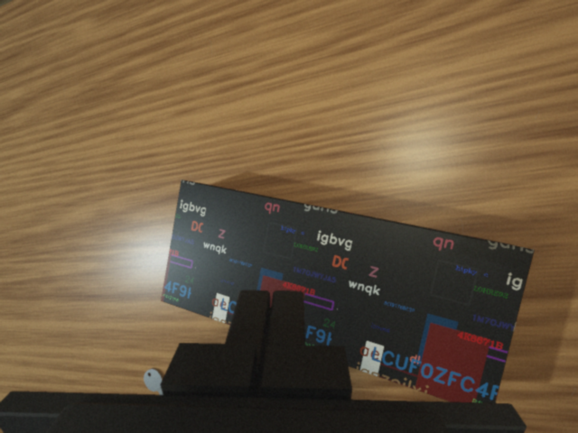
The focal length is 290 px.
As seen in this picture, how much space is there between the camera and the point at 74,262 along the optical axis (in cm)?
31.9

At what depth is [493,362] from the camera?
16.8 centimetres

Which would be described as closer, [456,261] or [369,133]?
[456,261]

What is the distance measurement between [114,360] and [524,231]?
0.390 m

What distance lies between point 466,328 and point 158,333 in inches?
10.55

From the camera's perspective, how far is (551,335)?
7.65 inches

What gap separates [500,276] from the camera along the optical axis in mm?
167

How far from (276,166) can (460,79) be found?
152 millimetres

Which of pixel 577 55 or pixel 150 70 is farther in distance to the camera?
pixel 150 70

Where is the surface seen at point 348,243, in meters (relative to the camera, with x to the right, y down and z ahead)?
(0.040, 0.018, 0.192)

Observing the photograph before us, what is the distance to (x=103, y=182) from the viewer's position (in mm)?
306

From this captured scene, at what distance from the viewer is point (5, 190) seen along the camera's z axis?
350 mm

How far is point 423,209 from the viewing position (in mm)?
216

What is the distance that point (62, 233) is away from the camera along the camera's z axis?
0.323 m

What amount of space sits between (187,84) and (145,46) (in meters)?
0.066

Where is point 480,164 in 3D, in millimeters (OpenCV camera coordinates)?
(137, -37, 205)

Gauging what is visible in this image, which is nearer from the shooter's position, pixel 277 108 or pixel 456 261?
pixel 456 261

